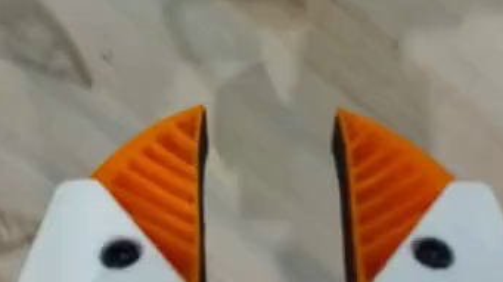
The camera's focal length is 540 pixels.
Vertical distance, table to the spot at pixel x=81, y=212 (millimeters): 239
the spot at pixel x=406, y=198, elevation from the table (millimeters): 227
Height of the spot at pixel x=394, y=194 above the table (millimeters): 226
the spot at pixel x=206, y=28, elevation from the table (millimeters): 0
